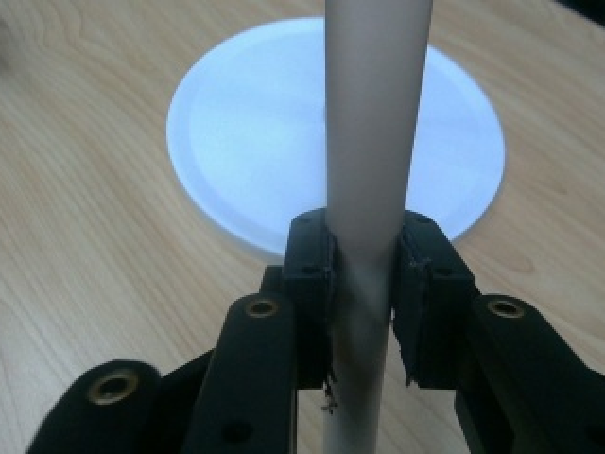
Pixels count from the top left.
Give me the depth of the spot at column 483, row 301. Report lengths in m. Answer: Approximately 0.071 metres.
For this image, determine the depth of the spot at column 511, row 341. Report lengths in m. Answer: 0.061 metres, roughly.
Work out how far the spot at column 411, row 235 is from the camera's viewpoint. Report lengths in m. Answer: The spot at column 411, row 235 sits about 0.089 metres away.
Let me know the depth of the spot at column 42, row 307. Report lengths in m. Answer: About 0.200 metres from the camera.
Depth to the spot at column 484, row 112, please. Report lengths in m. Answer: 0.266 metres from the camera.
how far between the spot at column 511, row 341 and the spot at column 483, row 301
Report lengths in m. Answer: Close to 0.011 metres.
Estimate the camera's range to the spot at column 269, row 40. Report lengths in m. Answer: Approximately 0.297 metres.
